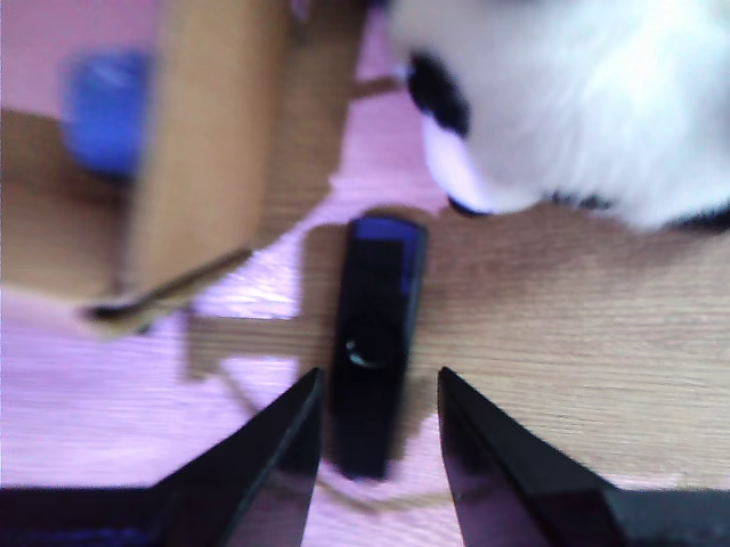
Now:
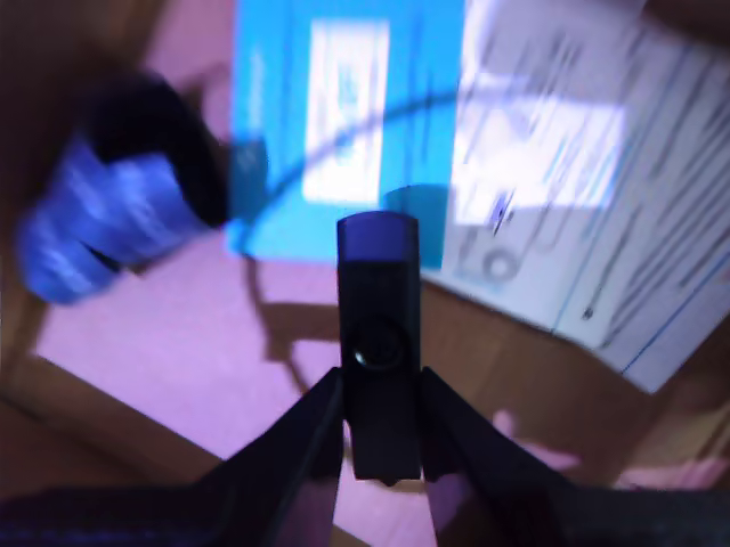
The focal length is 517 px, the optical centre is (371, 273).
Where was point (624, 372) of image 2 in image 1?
out of view
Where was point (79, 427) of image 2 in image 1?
out of view
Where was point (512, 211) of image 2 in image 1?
out of view
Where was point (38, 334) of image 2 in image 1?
out of view
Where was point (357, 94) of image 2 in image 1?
out of view
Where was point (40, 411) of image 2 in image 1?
out of view
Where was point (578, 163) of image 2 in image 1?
out of view
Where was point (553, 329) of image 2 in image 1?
out of view
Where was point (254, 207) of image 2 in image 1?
out of view
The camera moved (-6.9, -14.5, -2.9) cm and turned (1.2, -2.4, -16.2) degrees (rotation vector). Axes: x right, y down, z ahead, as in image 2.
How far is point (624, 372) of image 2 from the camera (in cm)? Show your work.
Same point in image 1: out of view, so can't triangulate
Depth by eye ~ 14.6 cm
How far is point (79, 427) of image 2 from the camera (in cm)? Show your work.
Same point in image 1: out of view, so can't triangulate
Depth by eye ~ 17.3 cm
